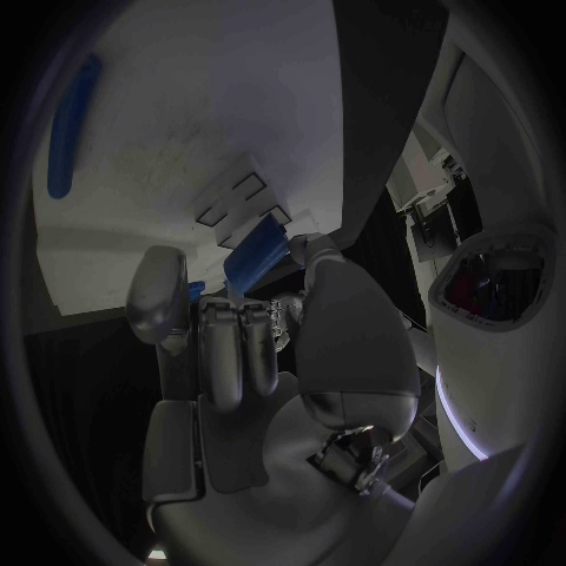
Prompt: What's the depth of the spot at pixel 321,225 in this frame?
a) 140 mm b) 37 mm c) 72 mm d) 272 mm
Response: d)

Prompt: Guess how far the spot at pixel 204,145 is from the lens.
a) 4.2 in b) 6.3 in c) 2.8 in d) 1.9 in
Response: c)

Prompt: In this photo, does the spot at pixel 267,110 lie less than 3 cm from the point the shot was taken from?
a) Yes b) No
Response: b)

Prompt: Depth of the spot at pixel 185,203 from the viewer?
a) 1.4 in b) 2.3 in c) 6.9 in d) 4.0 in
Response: d)

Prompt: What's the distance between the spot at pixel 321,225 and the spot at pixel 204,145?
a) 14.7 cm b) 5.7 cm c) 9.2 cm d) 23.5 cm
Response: d)

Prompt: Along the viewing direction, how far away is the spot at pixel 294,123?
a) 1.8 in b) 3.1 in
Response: b)

